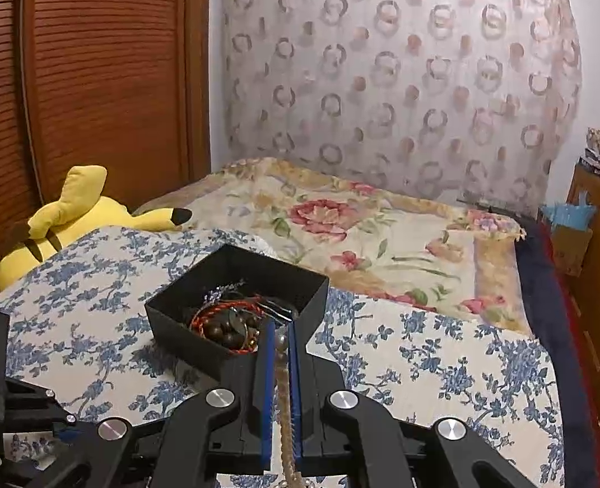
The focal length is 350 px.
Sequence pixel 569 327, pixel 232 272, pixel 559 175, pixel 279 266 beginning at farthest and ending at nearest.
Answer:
1. pixel 559 175
2. pixel 569 327
3. pixel 232 272
4. pixel 279 266

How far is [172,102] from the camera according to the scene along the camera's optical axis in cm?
127.6

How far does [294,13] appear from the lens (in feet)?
6.02

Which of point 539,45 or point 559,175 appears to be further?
point 559,175

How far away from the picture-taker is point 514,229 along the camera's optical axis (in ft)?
3.92

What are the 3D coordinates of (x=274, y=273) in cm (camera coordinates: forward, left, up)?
(36.5, 2.7, -3.1)

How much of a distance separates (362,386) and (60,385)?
0.29 metres

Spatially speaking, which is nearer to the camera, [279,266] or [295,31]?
[279,266]

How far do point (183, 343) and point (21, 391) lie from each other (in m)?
0.15

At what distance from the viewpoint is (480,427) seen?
0.798 ft

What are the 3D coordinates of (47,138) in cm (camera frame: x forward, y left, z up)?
(77.8, 73.4, 31.3)

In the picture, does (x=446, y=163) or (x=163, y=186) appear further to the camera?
(x=446, y=163)

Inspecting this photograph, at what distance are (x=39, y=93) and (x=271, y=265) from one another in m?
0.90

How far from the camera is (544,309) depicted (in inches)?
31.52

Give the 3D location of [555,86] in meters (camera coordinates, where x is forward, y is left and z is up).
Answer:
(1.434, -1.492, 0.903)

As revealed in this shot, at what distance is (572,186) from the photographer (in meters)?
1.62

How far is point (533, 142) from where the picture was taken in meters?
1.64

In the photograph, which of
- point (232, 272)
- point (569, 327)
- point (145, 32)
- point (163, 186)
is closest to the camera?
point (232, 272)

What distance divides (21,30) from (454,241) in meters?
1.51

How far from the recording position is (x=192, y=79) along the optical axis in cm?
132.7

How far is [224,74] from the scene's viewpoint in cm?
218.5

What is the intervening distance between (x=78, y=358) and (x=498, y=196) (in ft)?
7.23
